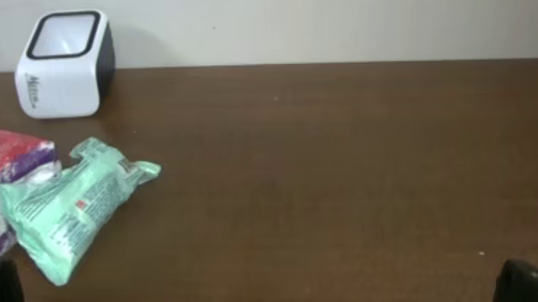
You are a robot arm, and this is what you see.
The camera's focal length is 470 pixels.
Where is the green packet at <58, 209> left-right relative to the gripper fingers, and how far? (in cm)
13 centimetres to the left

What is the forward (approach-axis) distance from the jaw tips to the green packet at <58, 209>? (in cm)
19 centimetres

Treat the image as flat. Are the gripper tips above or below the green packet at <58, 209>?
below

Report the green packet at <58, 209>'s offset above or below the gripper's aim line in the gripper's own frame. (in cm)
12 centimetres down

